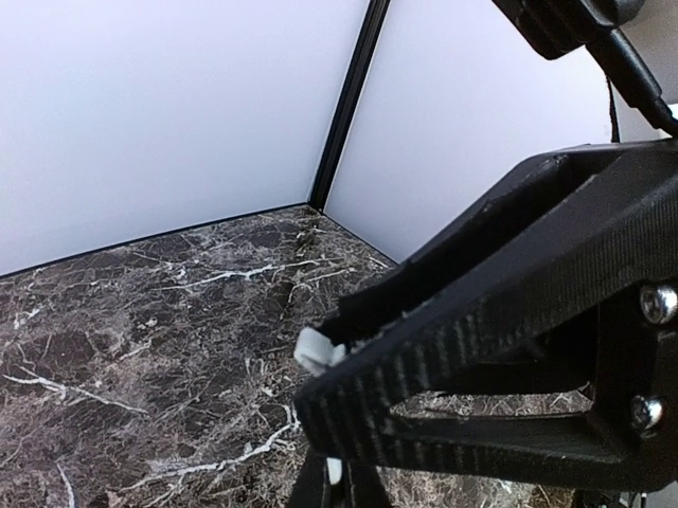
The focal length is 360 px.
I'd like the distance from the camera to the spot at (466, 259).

Around 80 millimeters.

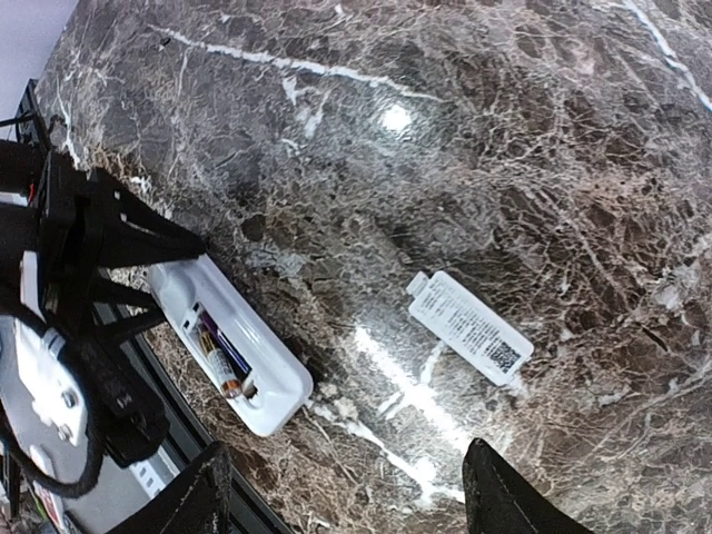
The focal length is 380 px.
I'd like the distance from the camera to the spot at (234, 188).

Around 215 millimeters.

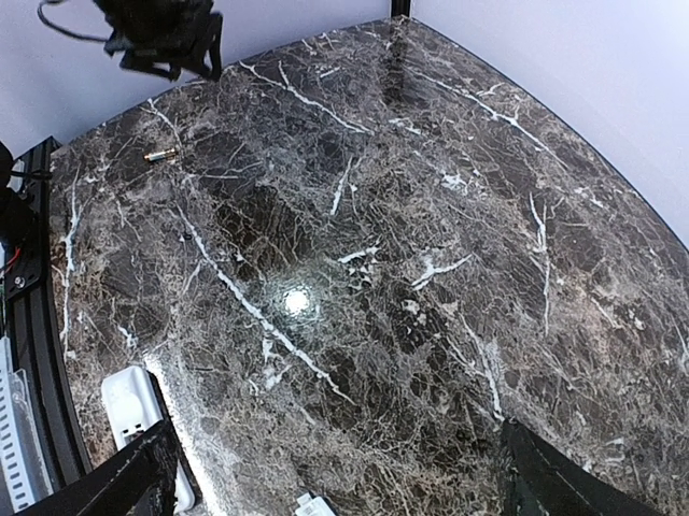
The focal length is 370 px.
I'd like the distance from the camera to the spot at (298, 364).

Around 297 millimeters.

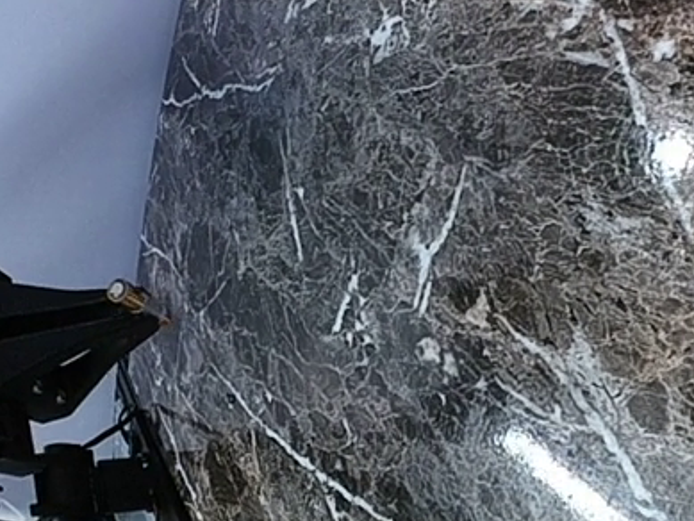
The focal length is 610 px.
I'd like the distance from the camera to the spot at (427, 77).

Around 274 millimeters.

